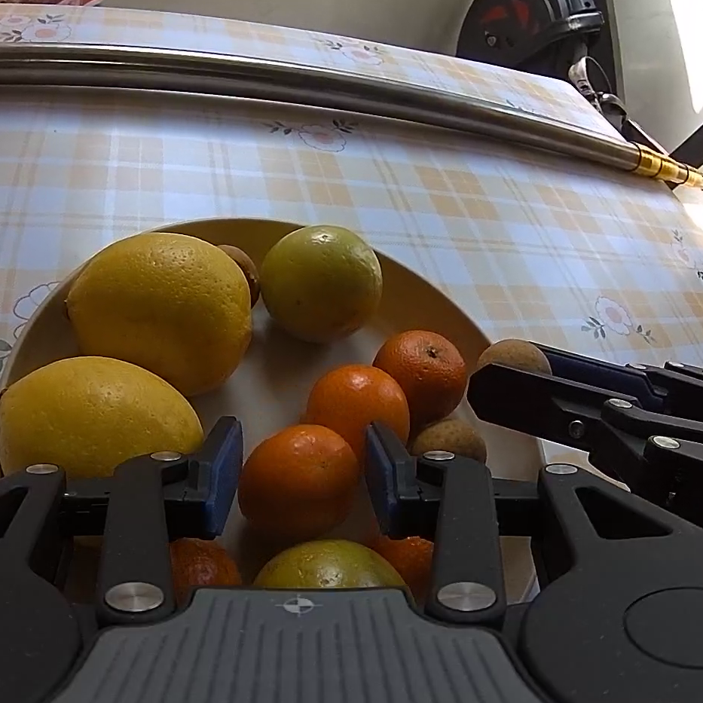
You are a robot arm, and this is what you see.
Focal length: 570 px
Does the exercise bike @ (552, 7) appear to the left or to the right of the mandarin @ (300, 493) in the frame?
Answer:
right
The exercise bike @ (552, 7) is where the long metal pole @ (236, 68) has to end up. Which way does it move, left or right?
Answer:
right
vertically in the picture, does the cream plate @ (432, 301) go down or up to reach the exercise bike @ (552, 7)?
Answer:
up
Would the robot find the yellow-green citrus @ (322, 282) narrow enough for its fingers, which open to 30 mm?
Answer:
no
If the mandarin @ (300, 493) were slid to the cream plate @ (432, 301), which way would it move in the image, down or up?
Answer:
up
